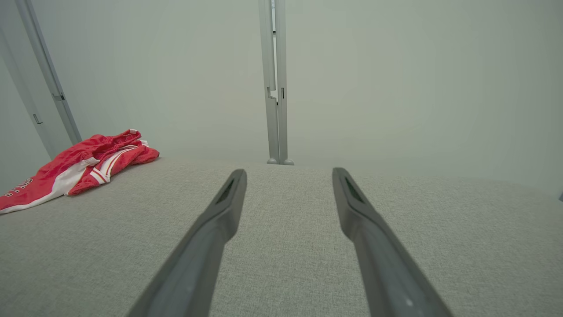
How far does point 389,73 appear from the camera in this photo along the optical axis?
630 mm

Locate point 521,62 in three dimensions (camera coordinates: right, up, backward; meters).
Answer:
(0.644, 0.257, -0.542)

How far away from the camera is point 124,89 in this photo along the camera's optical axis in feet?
2.855

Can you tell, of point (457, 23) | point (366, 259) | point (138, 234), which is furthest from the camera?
point (457, 23)

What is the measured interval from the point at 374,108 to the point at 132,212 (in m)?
0.674

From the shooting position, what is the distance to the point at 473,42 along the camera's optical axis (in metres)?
0.554

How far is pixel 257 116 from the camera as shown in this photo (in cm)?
78.3

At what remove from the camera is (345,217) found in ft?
0.285

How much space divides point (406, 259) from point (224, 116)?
2.671ft

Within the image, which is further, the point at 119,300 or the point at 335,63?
the point at 335,63

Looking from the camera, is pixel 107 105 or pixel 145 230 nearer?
pixel 145 230

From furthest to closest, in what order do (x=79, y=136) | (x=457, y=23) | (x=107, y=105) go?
(x=79, y=136)
(x=107, y=105)
(x=457, y=23)

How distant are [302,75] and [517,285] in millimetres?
646

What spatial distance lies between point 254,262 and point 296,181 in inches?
7.54

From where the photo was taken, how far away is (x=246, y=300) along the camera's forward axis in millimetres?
215

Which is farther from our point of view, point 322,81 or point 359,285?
point 322,81

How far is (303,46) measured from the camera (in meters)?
0.655

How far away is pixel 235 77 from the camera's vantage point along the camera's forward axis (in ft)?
2.442

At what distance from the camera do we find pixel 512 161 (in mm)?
641

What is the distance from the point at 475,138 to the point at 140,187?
89.9 cm

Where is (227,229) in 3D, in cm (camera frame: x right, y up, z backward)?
(-2.1, -2.7, -8.3)

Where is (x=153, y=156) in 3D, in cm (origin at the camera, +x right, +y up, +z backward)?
(-32.7, 0.5, -55.5)

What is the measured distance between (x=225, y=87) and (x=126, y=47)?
42.0 cm
